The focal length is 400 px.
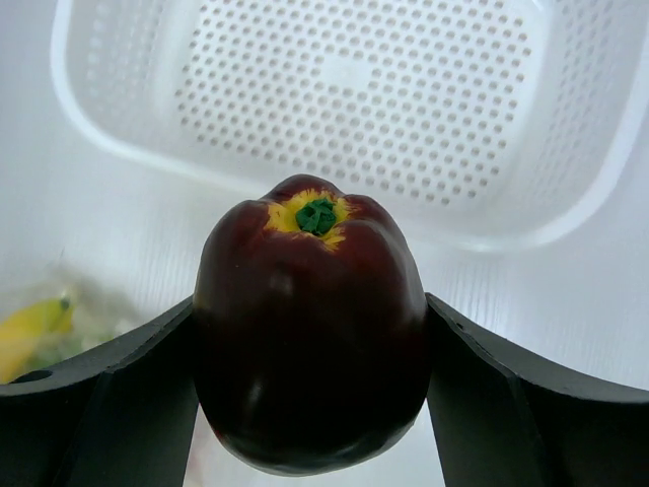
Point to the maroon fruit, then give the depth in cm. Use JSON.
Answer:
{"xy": [304, 386], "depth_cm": 9.0}

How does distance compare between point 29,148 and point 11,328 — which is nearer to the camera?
point 11,328

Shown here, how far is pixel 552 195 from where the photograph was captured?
0.239 m

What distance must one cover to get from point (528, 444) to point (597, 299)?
277 mm

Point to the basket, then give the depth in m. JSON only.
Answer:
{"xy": [568, 218], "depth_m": 0.215}

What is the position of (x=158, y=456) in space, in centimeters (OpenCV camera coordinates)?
(-4.0, 5.0, 9.5)

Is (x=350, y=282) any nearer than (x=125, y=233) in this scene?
Yes

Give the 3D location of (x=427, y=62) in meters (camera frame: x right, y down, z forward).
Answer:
(0.080, -0.143, 0.307)

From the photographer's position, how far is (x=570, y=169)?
9.32 inches

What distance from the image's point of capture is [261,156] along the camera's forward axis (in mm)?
318

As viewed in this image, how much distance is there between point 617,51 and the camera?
233 millimetres

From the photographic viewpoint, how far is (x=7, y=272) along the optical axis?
1.116 ft

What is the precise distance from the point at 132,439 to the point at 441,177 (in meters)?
0.272

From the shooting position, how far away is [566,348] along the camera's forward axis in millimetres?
290

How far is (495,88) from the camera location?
30.1cm

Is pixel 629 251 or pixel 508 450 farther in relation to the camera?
pixel 629 251

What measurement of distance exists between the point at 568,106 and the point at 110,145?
0.981 feet

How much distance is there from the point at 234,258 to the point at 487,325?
25.6cm

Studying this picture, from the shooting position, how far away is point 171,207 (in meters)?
0.327
